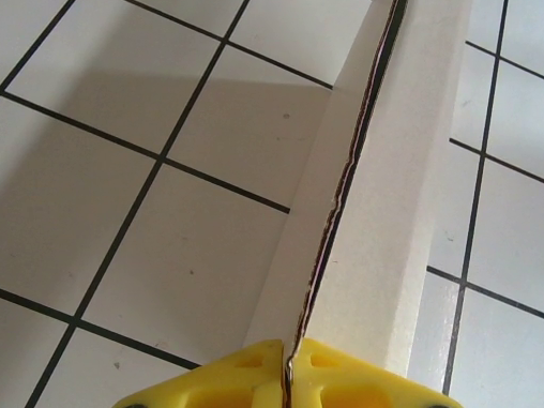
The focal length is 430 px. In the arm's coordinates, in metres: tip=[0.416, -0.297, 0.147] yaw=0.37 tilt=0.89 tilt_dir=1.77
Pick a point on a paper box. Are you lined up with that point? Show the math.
Paper box: pixel (409, 161)
Going straight down, the gripper lands at: (227, 378)
Gap right in the picture ~ 0.035 m
Gap up in the picture ~ 0.054 m
Picture right, in the arm's axes = (cos(yaw), sin(yaw)) = (cos(0.37), sin(0.37)) = (0.932, 0.362)
Picture up, in the arm's axes = (-sin(yaw), cos(yaw)) = (-0.362, 0.932)
Move = gap right * picture right + gap up * picture up = 0.035 * (0.932, 0.362) + 0.054 * (-0.362, 0.932) = (0.013, 0.063) m
Goal = tip + move = (0.416, -0.297) + (0.013, 0.063) = (0.429, -0.234) m
Length of the move = sqrt(0.013**2 + 0.063**2) = 0.064 m
Lined up (within 0.02 m)? 0.064 >= 0.02, so no
